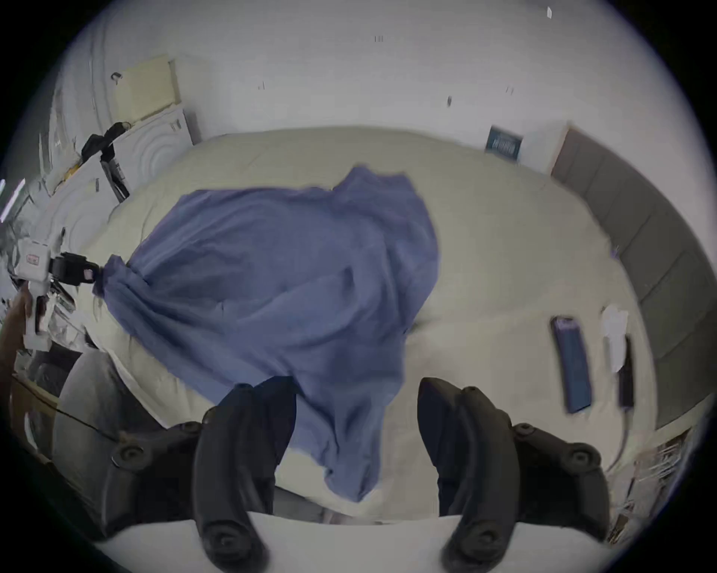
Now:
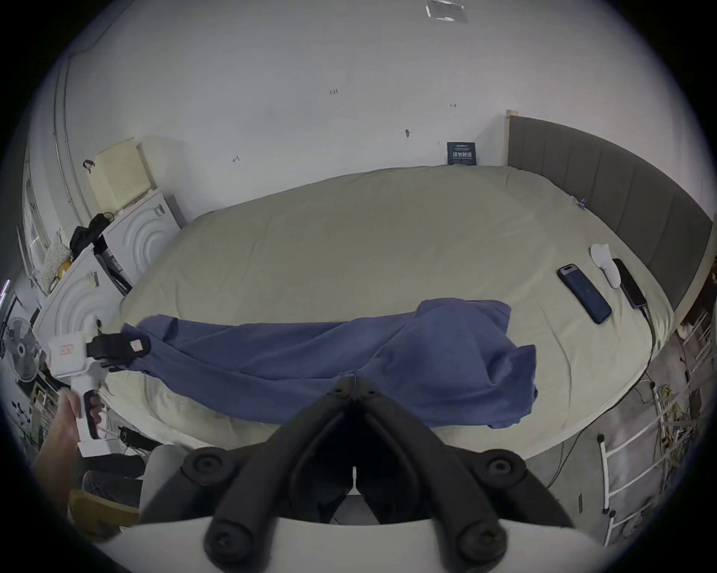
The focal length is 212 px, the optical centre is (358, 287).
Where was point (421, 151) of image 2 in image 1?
[459, 127]
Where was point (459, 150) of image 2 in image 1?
[501, 141]
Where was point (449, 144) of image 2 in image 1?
[493, 131]
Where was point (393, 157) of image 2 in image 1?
[426, 124]
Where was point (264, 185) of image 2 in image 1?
[283, 118]
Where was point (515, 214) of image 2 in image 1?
[532, 226]
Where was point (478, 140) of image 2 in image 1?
[527, 138]
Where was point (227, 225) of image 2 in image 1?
[227, 151]
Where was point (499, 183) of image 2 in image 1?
[531, 188]
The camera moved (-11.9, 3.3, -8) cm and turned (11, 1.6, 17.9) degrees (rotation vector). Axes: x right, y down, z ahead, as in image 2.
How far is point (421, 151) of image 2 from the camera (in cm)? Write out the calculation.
Match in image 1: (459, 127)
Lens distortion: too large to triangulate
Depth ≈ 96.8 cm
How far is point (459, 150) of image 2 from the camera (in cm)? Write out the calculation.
Match in image 1: (501, 141)
Lens distortion: too large to triangulate
Depth ≈ 94.2 cm
